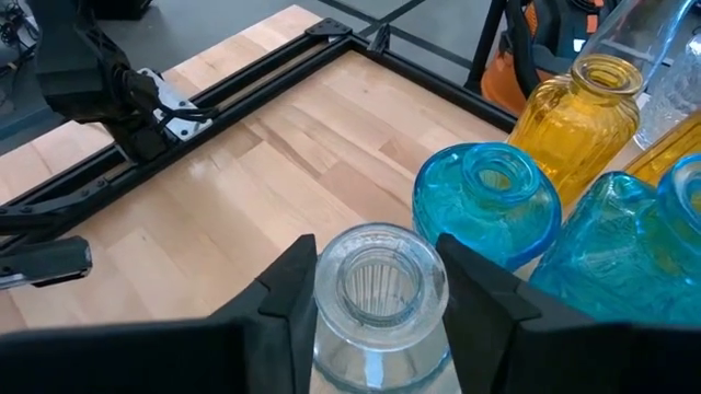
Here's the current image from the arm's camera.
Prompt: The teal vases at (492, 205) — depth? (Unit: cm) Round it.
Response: Roughly 15 centimetres

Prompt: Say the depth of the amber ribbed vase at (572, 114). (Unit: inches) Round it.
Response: Roughly 8 inches

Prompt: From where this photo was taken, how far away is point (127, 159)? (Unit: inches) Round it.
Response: Roughly 18 inches

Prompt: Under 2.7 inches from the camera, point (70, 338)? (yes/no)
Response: Yes

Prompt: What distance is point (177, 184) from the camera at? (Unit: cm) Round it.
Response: Roughly 46 centimetres

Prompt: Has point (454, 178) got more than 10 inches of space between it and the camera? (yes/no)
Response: No

